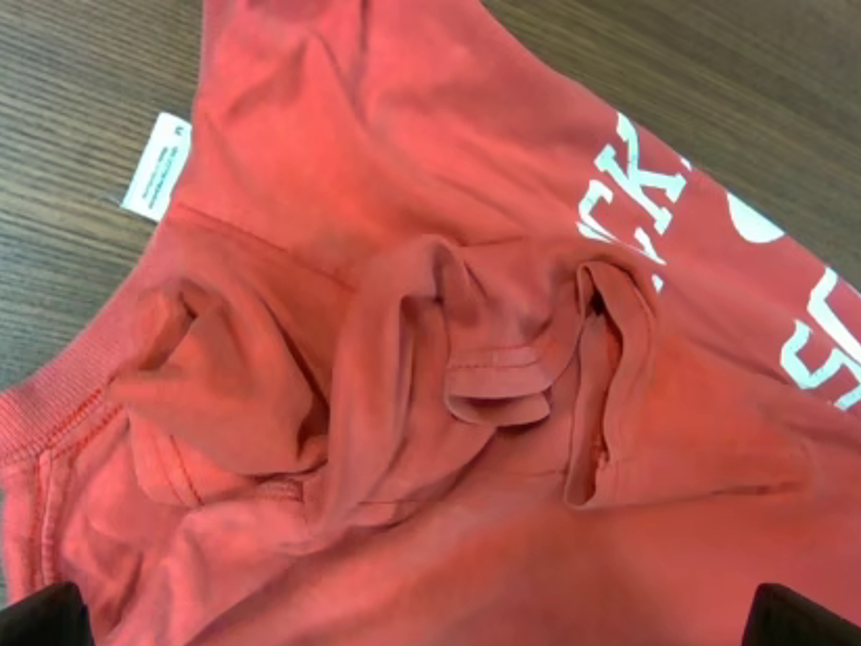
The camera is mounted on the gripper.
Query: Would the small white tag @ (145, 201) be on the right or left hand side of a person facing the camera head-on?
Result: right
Query: After a left-right mirror of this image, would the small white tag @ (145, 201) sit in the right or left half?
Result: right
